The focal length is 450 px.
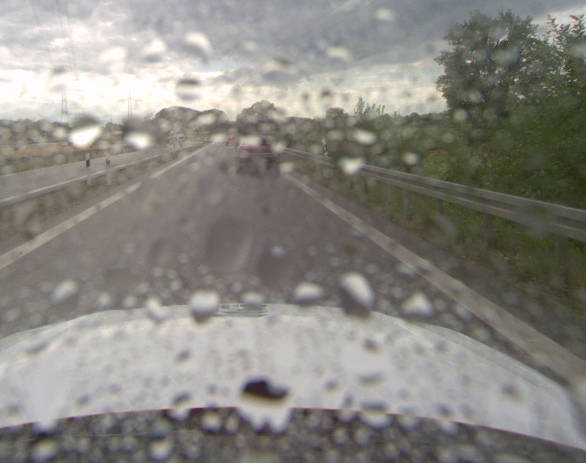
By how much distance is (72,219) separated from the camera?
803 centimetres

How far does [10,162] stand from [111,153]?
12.6 m

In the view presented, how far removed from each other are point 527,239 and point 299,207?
164 inches

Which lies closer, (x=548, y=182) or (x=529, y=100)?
(x=529, y=100)

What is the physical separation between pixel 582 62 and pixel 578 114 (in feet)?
5.62

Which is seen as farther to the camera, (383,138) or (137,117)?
(383,138)

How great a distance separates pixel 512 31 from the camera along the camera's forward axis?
76827 millimetres

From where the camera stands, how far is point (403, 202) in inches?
380

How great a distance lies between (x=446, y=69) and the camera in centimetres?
8030

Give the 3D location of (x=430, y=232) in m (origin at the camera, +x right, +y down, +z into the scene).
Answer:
(2.00, -0.04, 7.34)

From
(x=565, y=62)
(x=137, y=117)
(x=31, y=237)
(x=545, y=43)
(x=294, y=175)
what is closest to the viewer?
(x=31, y=237)

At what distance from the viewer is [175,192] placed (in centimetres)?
1209

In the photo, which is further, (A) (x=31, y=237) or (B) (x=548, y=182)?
(B) (x=548, y=182)

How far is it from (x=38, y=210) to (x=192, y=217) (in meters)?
3.63

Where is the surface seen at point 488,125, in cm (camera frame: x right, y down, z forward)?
(410, -228, 1017)

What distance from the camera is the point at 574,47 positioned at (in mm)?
8352

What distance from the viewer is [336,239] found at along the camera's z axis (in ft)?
22.7

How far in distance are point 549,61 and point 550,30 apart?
53cm

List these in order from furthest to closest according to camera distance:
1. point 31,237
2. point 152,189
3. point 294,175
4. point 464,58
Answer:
point 464,58, point 294,175, point 152,189, point 31,237

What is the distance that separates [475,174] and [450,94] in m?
75.8

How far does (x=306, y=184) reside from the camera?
14169 millimetres

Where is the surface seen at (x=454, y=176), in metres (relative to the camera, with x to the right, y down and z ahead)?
(4.05, -1.48, 12.39)

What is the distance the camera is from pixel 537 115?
752 cm
